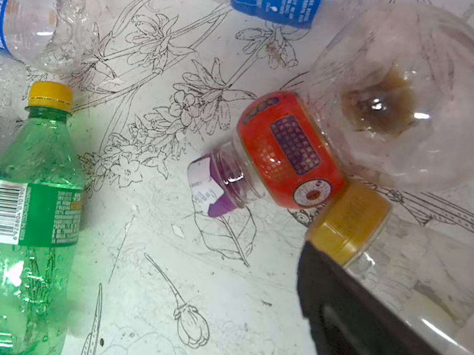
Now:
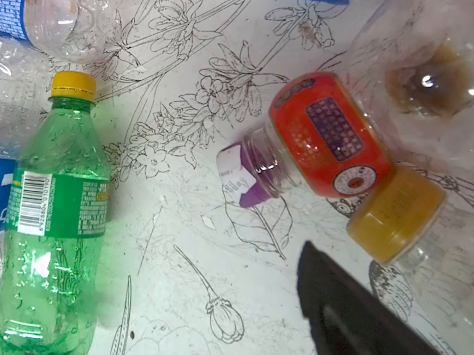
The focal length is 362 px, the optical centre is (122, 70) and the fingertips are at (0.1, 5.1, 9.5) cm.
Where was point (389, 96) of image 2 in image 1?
[344, 116]
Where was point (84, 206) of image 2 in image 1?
[59, 215]
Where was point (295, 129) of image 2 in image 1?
[260, 144]
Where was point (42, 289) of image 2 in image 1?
[14, 298]
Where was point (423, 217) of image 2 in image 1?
[371, 227]
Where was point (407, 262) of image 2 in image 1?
[357, 268]
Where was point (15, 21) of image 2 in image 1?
out of view
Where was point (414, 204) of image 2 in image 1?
[363, 215]
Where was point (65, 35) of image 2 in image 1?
[44, 46]
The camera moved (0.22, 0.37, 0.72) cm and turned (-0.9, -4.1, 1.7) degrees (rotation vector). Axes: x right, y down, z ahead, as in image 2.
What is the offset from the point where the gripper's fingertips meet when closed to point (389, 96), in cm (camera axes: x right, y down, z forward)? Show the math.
Same point in image 1: (344, 116)
Lens distortion: small
Corrected for the turn = (344, 116) rotated by (0.9, 4.1, -1.7) degrees = (382, 105)
Disparity in y = 105 - 96 = 9 px, too small to triangulate
Depth by eye ~ 16.0 cm
Right of the camera = (x - centre x) * depth / focal length = (389 - 122) * 16.0 / 362 = 11.8 cm
Down from the camera = (y - centre y) * depth / focal length = (96 - 70) * 16.0 / 362 = 1.1 cm
Offset = (right, down, depth) - fingertips = (11.8, 1.1, 16.0) - (0.1, 5.1, 9.5) = (11.7, -4.0, 6.5) cm
Between the fingers? no
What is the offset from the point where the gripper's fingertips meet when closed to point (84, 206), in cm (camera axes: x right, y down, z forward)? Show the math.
Same point in image 1: (59, 215)
Lens distortion: small
Corrected for the turn = (59, 215) rotated by (0.9, 4.1, -1.7) degrees = (90, 209)
Disparity in x = 90 - 84 = 6 px, too small to triangulate
Depth by eye ~ 20.9 cm
Right of the camera ~ -2.1 cm
Down from the camera ~ 7.3 cm
Offset = (right, down, depth) - fingertips = (-2.1, 7.3, 20.9) - (0.1, 5.1, 9.5) = (-2.2, 2.2, 11.4) cm
Between the fingers? no
